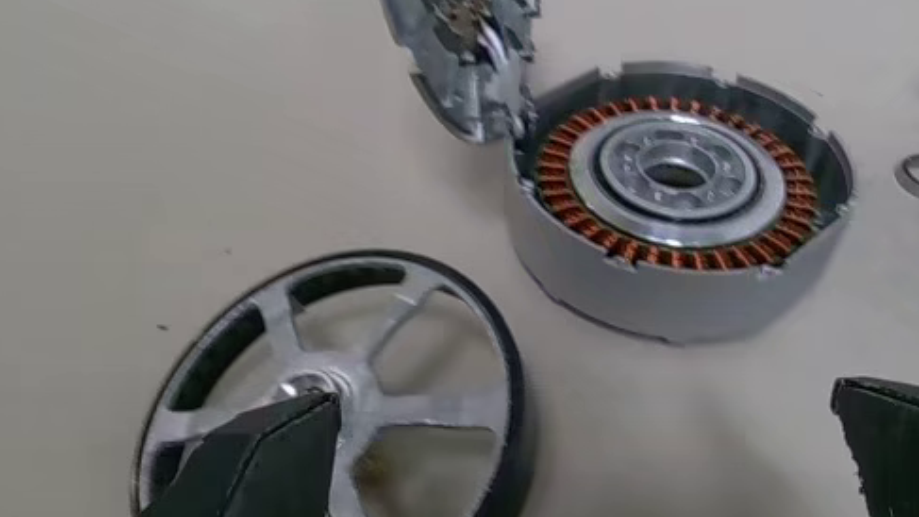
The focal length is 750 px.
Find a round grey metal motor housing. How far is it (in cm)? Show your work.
Location: (648, 287)
Opposite edges: (514, 162), (836, 242)
Size in pixels = √((836 − 514)² + (242 − 162)²) = 332 px
Physical size ≈ 8.4 cm
Distance from the camera = focal length × physical size / size in pixels = 750 × 8.4 / 332 = 19.0 cm
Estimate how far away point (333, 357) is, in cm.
14.6
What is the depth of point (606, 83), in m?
0.21
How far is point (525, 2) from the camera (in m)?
0.19
